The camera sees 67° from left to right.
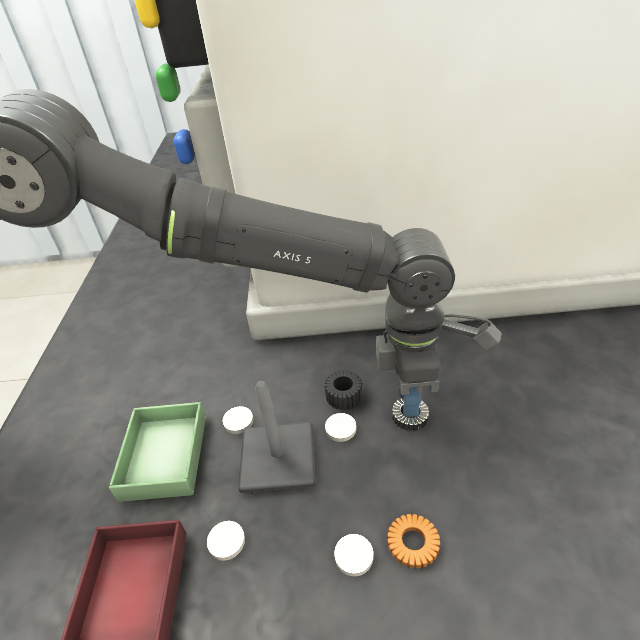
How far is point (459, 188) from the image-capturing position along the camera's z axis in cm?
69.1

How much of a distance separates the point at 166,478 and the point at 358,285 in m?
0.373

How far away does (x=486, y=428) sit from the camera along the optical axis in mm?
674

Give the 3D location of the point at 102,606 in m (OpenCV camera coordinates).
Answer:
(-0.238, 0.314, 0.530)

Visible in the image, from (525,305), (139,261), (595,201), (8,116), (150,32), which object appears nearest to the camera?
(8,116)

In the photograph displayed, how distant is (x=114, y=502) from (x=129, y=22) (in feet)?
6.602

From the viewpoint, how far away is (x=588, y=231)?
748 mm

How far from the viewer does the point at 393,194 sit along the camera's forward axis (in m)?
0.692

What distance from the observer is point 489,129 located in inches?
25.19

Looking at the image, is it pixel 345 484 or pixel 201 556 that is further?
pixel 345 484

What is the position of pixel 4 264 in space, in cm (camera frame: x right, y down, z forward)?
(-174.0, -30.6, 266.7)

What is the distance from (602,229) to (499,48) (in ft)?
1.097

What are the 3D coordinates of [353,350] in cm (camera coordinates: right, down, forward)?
(5.6, 5.1, 81.5)

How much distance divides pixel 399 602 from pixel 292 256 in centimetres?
38.3

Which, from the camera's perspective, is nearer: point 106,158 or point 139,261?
point 106,158

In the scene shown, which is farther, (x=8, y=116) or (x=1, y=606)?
(x=1, y=606)

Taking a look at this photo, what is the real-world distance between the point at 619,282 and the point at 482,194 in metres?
0.306

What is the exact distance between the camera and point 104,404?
766mm

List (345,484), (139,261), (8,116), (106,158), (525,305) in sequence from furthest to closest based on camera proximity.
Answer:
(139,261) > (525,305) > (345,484) > (106,158) > (8,116)

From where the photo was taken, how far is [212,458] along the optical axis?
67.2 cm

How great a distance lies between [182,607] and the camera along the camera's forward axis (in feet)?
1.731

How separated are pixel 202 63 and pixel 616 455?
755 millimetres

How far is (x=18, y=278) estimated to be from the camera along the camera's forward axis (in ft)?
8.393
